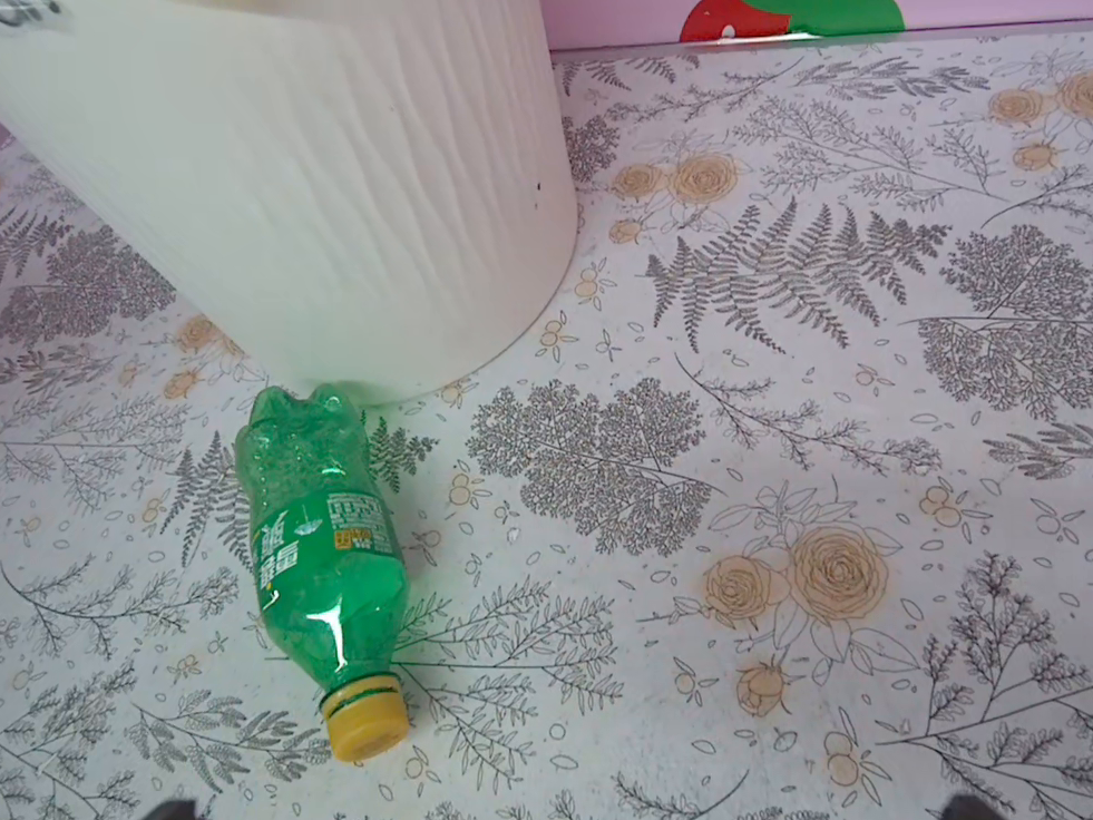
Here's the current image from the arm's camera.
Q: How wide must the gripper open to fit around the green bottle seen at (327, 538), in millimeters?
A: 57mm
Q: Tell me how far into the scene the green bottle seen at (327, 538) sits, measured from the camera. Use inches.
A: 12.1in
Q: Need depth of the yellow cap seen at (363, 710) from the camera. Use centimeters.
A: 28.6cm
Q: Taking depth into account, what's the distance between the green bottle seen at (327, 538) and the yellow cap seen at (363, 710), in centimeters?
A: 6.6cm
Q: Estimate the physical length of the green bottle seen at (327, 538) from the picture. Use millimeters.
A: 153mm
